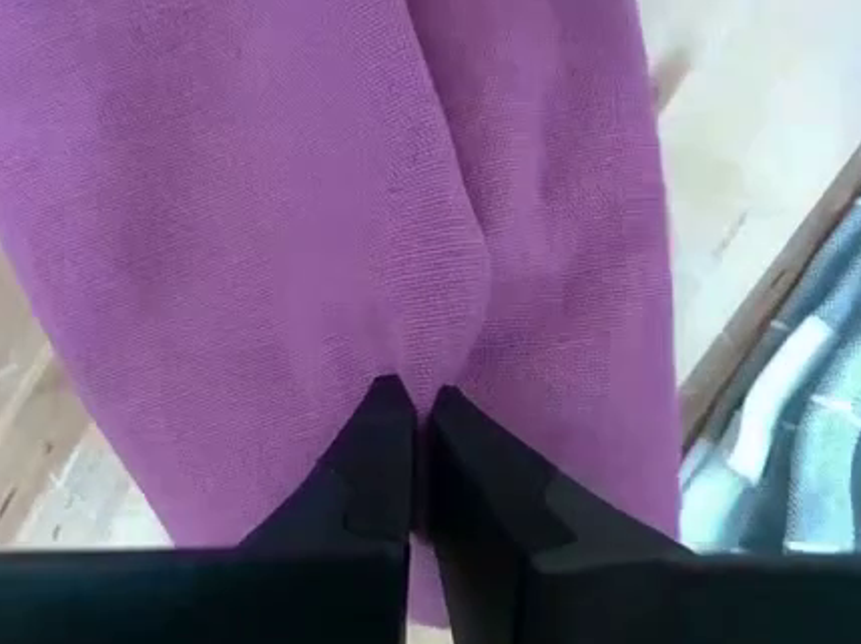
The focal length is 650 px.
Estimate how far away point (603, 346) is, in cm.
12.3
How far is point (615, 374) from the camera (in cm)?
12.4
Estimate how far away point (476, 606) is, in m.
0.07
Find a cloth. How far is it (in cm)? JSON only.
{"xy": [302, 131], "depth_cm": 11.8}
